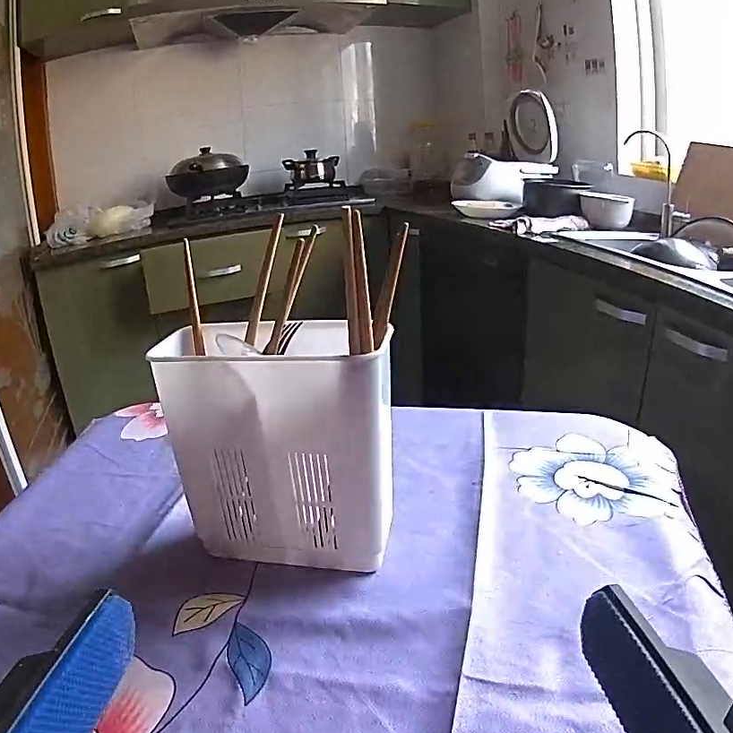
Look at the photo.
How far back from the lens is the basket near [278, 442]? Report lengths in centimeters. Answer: Looks like 32 centimeters.
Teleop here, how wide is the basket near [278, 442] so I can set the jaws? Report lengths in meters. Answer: I'd say 0.14 meters.
